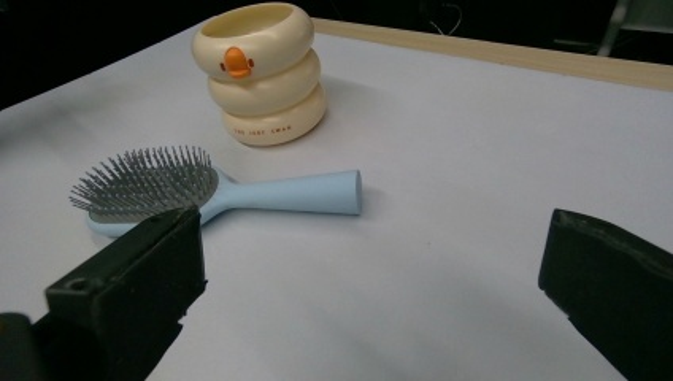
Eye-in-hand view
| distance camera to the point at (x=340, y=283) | 20.7 cm |
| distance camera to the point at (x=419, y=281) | 19.8 cm |
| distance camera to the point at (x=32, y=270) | 25.9 cm |
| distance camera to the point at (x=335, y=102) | 36.1 cm |
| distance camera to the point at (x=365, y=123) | 32.5 cm |
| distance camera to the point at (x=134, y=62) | 55.8 cm |
